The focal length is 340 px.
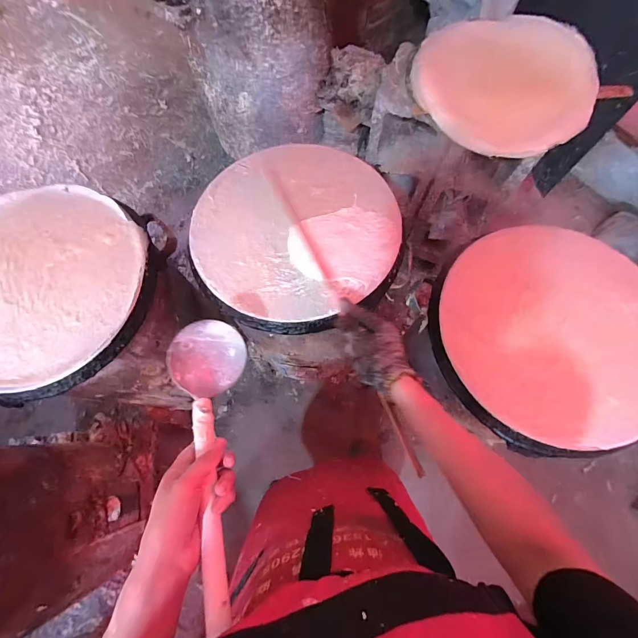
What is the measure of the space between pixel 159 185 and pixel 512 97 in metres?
1.105

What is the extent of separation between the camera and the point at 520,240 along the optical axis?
61.7 cm

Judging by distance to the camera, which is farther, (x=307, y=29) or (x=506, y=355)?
(x=307, y=29)

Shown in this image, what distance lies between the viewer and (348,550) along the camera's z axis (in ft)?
1.199

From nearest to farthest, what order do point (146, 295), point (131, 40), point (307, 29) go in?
point (146, 295)
point (307, 29)
point (131, 40)

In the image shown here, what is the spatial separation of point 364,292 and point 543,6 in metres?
1.800

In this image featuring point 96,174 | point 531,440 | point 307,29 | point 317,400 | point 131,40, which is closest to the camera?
point 531,440

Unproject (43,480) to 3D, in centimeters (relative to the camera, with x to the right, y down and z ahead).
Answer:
(-49.9, 29.3, 62.2)

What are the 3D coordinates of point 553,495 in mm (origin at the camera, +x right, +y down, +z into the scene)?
(789, 593, 1155)

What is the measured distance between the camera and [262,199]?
62.6cm

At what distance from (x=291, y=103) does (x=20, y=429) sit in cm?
133.3

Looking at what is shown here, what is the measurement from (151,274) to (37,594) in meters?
0.571

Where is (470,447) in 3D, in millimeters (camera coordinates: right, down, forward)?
(162, 137, 367)

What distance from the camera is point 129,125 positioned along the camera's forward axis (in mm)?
1024

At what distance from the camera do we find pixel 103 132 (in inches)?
39.10

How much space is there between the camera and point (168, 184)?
1254mm

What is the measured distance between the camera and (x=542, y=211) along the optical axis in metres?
1.520

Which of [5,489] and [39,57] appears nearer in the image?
[5,489]

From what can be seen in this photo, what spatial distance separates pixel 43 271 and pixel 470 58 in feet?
3.047

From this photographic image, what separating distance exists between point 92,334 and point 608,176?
202.6 centimetres

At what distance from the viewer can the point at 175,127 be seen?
1.128 metres

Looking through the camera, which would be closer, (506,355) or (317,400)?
(506,355)

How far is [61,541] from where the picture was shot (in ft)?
2.004
